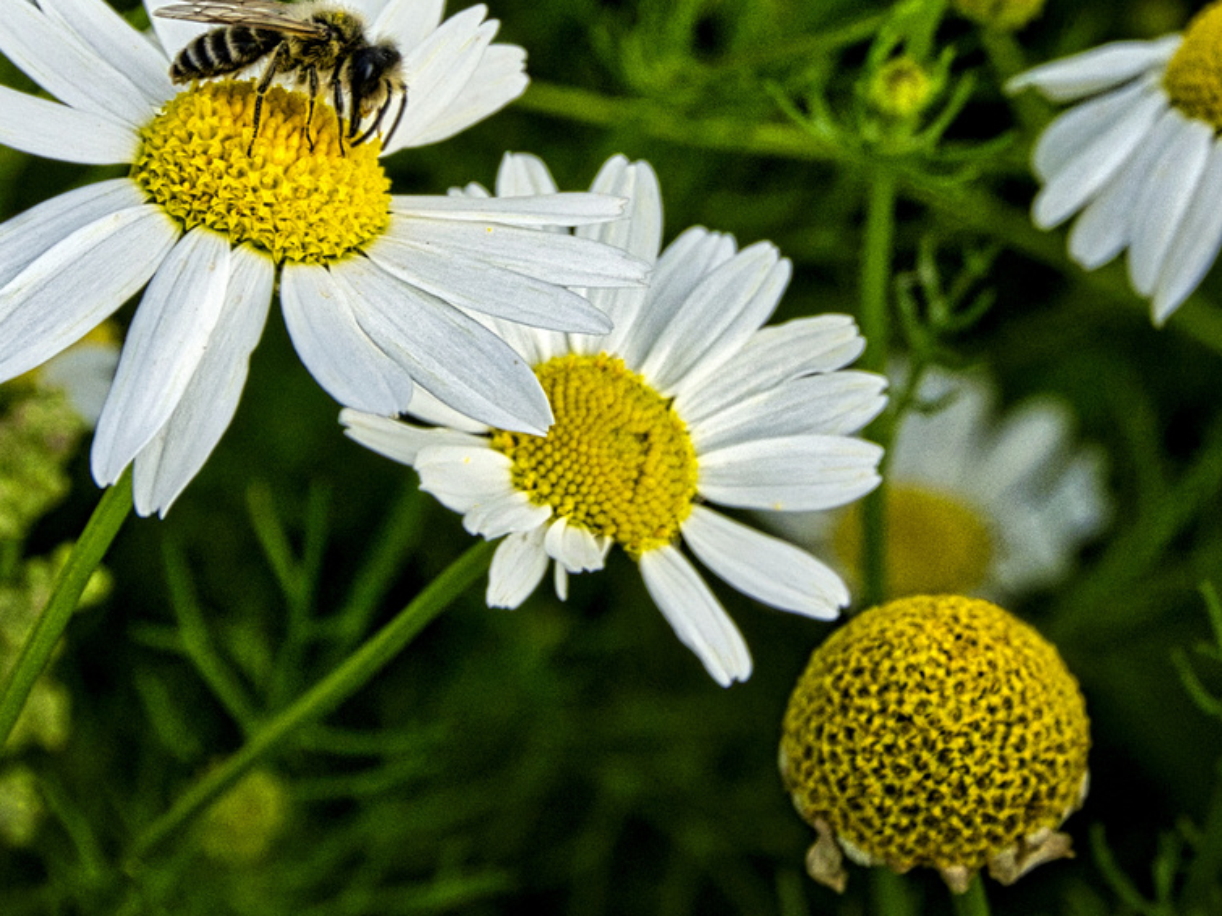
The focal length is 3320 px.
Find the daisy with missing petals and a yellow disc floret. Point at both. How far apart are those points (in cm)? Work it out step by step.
Daisy with missing petals: at (246, 220), depth ≈ 13.9 cm
Yellow disc floret: at (936, 743), depth ≈ 13.9 cm
Difference in the image plane ≈ 3.6 cm
Depth difference = 13.9 − 13.9 = 0.0 cm
Distance = √(difference in the image plane² + depth difference²) = √(3.6² + 0.0²) = 3.6 cm
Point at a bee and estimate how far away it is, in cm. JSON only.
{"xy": [297, 55], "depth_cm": 14.4}
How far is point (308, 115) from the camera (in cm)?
14.1
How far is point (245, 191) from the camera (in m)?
0.14
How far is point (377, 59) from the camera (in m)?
0.14
